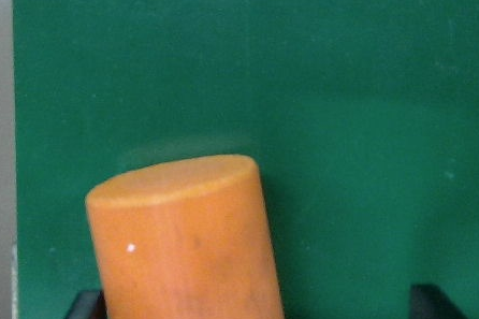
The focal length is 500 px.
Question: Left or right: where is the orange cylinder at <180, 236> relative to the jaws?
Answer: left

